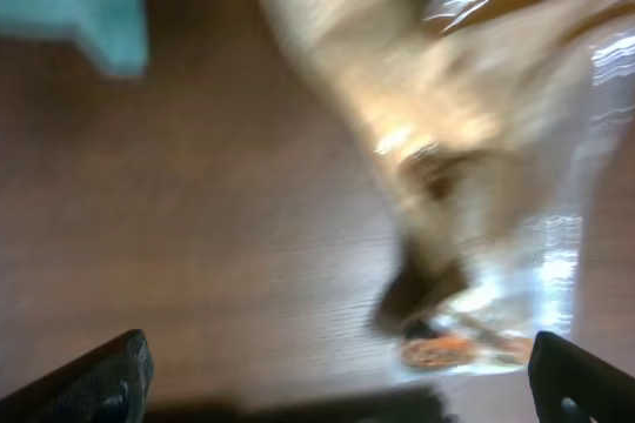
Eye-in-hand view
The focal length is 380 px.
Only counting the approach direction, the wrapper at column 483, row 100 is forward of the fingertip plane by 10.3 cm.
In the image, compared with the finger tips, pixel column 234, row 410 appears lower.
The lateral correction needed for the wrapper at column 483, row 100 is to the right.
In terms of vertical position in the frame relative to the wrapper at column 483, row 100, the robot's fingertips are further down.
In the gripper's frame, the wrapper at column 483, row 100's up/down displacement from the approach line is 4.5 cm up.
